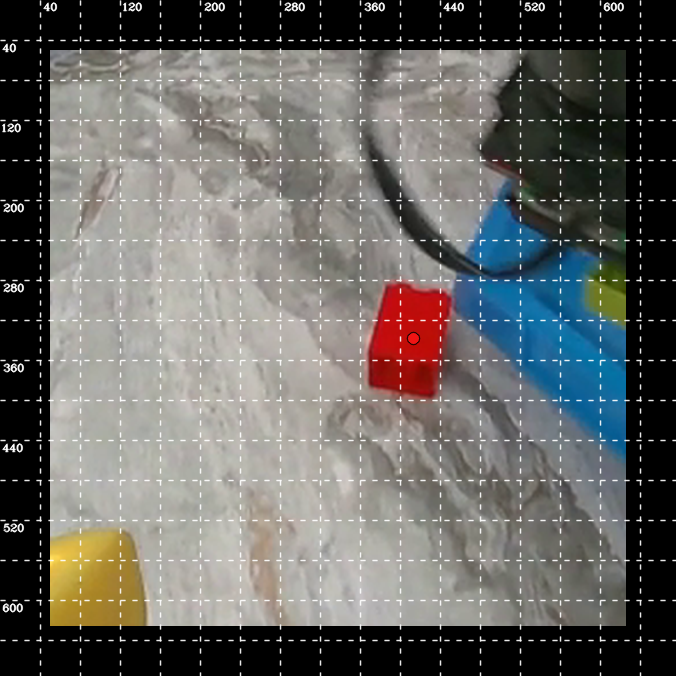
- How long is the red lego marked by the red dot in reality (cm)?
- approximately 4.9 cm
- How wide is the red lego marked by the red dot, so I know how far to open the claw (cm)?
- approximately 3.3 cm
